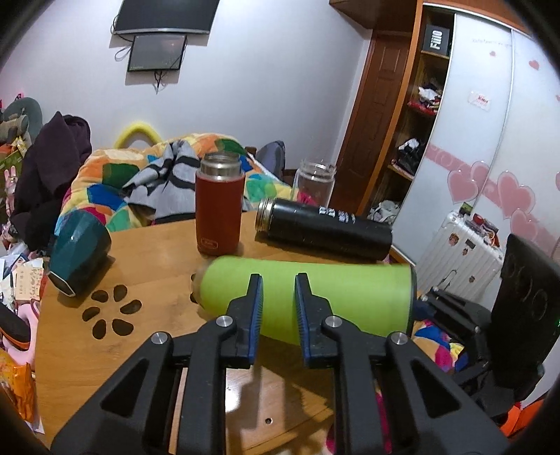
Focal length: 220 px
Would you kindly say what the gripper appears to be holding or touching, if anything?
The gripper appears to be holding the light green, rounded object.
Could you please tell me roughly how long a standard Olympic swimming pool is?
About 50 metres.
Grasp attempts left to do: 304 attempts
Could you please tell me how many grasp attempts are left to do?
There are 304 grasp attempts left to do.
From the camera's point of view, how much farther is the surface at (337, 87) than the green cup at pixel (350, 298), in cm?
about 188.1 cm
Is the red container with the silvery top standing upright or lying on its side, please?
Standing upright.
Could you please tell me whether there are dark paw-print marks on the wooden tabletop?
Yes, there are.
